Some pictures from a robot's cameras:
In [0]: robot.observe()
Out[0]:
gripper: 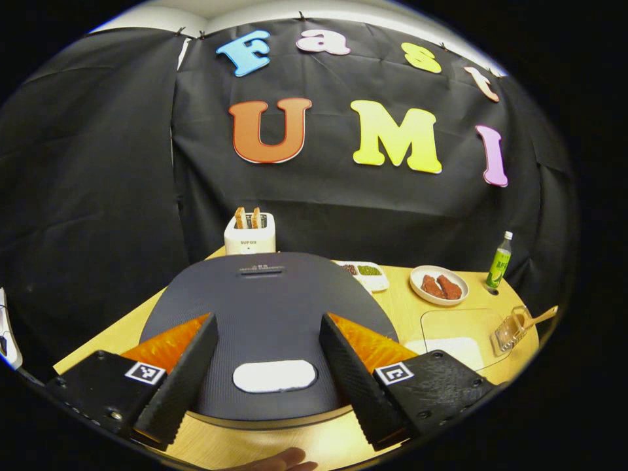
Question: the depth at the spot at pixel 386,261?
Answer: 755 mm

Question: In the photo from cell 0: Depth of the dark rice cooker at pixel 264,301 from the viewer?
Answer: 178 mm

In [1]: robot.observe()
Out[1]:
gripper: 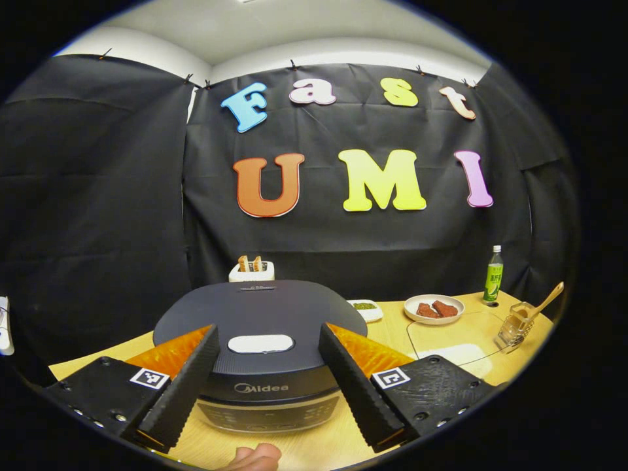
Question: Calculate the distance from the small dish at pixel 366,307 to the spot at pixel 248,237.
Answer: 531 mm

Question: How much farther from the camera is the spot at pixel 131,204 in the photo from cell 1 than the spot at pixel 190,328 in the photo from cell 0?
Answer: 470 mm

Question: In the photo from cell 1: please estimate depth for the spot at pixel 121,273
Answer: 523 mm

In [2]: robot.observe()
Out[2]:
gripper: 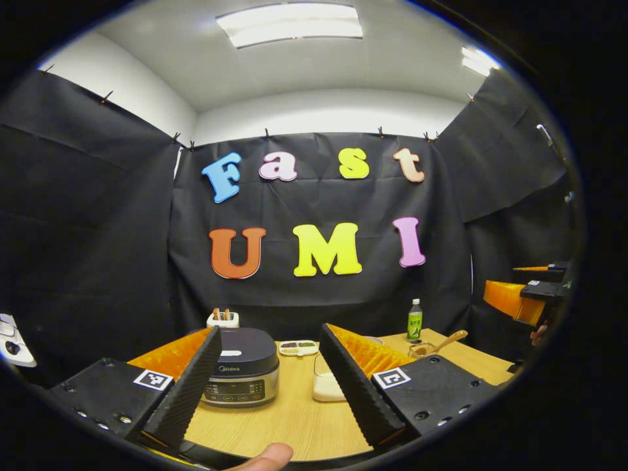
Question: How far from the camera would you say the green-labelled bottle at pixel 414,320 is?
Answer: 670 mm

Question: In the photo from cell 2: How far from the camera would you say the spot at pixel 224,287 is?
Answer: 942 mm

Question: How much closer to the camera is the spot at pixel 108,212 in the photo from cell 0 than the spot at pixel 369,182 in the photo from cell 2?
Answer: 668 mm

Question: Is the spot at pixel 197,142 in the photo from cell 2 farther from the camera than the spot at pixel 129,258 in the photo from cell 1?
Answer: Yes

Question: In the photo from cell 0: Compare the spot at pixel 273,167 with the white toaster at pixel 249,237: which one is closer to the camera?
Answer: The white toaster at pixel 249,237

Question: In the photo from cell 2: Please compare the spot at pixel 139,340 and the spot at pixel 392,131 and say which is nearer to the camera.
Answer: The spot at pixel 139,340

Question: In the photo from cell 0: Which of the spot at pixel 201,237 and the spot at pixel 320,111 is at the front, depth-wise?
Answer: The spot at pixel 320,111

